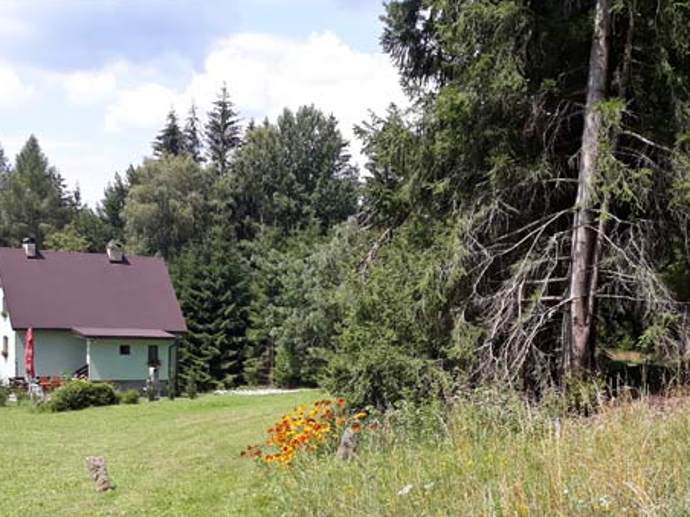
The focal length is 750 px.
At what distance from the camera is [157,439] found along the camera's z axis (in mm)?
14179

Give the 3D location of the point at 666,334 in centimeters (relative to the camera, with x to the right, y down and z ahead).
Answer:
(388, 92, 890)

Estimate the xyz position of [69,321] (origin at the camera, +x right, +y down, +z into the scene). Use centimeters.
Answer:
(-1169, 266, 3226)

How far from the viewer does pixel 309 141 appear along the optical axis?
51311 millimetres

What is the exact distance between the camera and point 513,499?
4.12 metres

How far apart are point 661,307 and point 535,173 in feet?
7.55

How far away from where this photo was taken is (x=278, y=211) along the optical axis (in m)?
49.8

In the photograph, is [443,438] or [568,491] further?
[443,438]

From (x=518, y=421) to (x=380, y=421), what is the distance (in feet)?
7.27

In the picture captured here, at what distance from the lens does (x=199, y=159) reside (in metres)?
59.8

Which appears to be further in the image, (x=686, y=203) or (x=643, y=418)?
(x=686, y=203)

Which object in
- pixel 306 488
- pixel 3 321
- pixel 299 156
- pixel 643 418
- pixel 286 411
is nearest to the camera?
pixel 643 418

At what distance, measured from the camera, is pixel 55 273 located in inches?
1352

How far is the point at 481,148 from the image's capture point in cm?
1031

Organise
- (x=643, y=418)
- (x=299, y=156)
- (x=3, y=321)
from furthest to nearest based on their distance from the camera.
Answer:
(x=299, y=156)
(x=3, y=321)
(x=643, y=418)

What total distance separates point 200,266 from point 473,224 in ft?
95.9

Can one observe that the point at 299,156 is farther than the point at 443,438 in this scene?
Yes

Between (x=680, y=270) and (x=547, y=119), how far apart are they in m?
2.77

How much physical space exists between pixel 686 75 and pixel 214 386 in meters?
28.4

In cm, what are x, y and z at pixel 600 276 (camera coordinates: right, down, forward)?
(343, 25, 991)

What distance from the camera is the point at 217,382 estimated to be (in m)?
34.8

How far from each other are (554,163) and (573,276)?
2.12 meters

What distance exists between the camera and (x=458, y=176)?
1045cm
